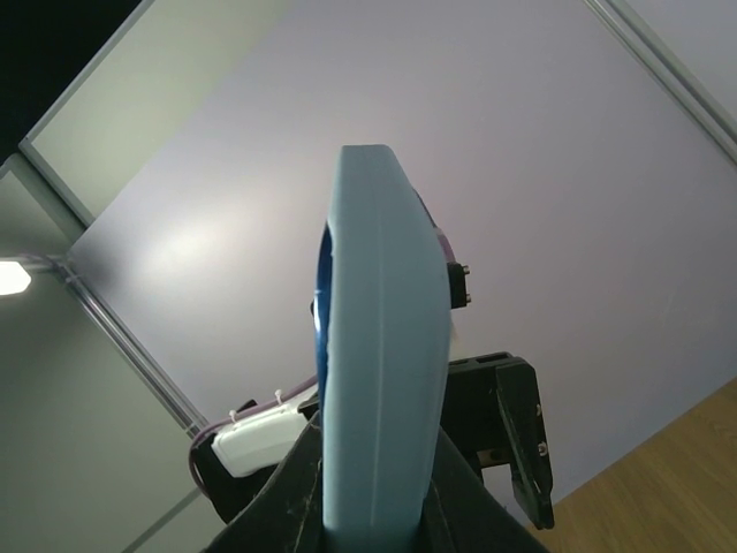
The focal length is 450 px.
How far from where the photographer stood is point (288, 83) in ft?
2.601

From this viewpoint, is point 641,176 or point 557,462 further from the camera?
point 557,462

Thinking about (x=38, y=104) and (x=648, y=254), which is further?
(x=38, y=104)

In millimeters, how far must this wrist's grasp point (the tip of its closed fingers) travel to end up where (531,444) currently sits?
127

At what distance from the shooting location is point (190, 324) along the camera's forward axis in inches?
34.23

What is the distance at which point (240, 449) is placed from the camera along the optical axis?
0.475 m

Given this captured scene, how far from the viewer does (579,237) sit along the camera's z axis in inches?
29.09

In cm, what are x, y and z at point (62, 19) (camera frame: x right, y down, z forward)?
(-78.5, -66.2, 113.9)

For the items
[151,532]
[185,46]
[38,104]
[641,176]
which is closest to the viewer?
[641,176]

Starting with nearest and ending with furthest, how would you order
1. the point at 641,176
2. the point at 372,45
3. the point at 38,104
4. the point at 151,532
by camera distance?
1. the point at 641,176
2. the point at 372,45
3. the point at 151,532
4. the point at 38,104

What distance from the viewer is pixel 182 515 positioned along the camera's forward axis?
898 millimetres

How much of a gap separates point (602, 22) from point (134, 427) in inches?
43.99

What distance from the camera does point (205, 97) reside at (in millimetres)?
824

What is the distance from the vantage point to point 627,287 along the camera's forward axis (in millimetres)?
734

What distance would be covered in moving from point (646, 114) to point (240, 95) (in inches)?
26.94

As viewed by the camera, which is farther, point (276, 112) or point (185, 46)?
point (185, 46)

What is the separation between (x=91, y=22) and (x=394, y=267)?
142.7 cm

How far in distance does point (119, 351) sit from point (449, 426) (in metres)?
0.844

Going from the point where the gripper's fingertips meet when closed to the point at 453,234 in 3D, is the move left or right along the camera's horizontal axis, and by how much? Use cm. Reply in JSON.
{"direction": "right", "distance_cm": 14.1}

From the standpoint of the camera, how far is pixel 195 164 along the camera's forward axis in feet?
2.738

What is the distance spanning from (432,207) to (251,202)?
327 mm

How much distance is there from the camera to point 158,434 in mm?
896

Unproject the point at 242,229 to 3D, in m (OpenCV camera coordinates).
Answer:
(-0.236, -0.089, 0.831)

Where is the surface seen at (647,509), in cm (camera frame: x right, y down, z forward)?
(36.7, 30.6, 59.0)

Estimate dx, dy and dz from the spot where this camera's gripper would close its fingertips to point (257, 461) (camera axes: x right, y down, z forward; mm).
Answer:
(-119, 159, 374)

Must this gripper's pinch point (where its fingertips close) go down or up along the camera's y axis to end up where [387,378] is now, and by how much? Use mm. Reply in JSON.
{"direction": "up", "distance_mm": 22}

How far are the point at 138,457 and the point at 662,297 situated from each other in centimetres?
102.0
